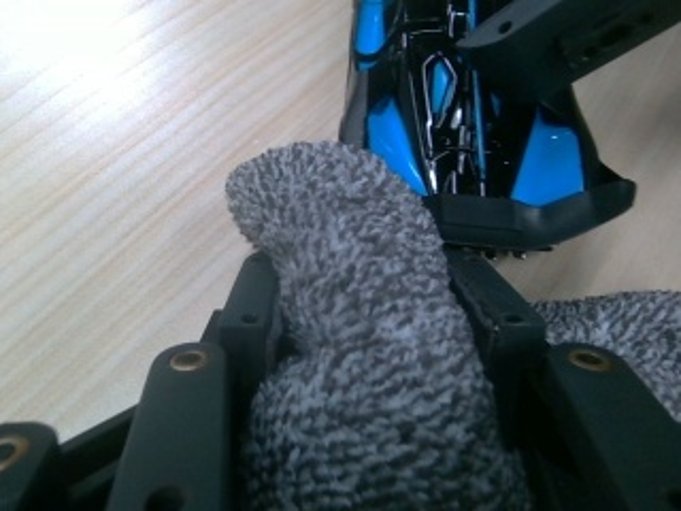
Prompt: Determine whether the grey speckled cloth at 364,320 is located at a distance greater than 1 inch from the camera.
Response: yes

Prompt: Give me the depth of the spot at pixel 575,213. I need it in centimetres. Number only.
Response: 10.5

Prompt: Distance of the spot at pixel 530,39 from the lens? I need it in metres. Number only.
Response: 0.100

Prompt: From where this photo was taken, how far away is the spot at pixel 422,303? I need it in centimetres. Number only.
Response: 7.1

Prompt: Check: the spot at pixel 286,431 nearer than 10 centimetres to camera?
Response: yes

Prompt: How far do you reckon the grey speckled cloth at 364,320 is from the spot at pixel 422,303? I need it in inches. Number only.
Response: 0.4

